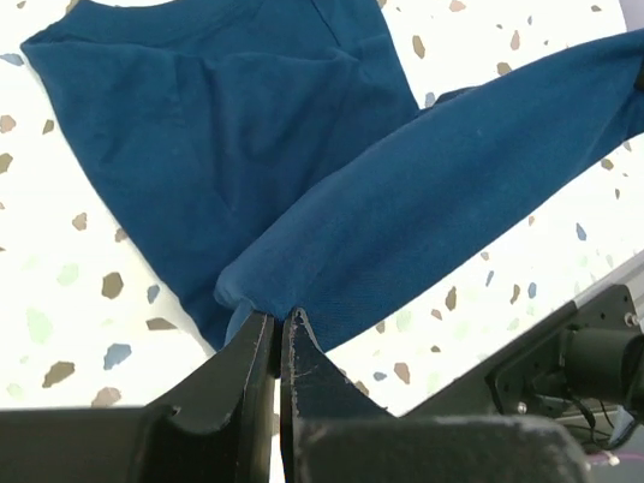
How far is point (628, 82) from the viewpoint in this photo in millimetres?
203

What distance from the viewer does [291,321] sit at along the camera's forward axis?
12.5cm

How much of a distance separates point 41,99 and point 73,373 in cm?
15.9

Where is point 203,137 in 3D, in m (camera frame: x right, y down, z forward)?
(-0.075, -0.065, 0.292)

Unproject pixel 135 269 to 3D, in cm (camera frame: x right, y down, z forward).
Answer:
(-11.4, 1.7, 28.2)

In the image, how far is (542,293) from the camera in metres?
0.440

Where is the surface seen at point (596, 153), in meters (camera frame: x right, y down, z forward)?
(0.121, -0.039, 0.209)

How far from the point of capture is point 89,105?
0.263m

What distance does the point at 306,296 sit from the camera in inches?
5.83

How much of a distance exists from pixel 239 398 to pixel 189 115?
0.244 metres

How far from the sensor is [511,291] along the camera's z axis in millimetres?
422

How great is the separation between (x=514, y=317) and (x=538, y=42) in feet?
0.865

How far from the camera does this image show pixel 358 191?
0.159m

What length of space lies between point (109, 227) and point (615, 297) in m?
0.467

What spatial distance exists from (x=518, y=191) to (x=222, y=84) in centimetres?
19.7

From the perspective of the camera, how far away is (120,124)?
27.0cm

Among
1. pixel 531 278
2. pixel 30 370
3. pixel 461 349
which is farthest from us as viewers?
pixel 531 278

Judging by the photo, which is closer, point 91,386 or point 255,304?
point 255,304

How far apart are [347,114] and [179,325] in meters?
0.185

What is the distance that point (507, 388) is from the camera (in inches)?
15.82

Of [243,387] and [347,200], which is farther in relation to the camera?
[347,200]

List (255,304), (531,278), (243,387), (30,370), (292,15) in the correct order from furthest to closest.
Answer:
1. (531,278)
2. (292,15)
3. (30,370)
4. (255,304)
5. (243,387)
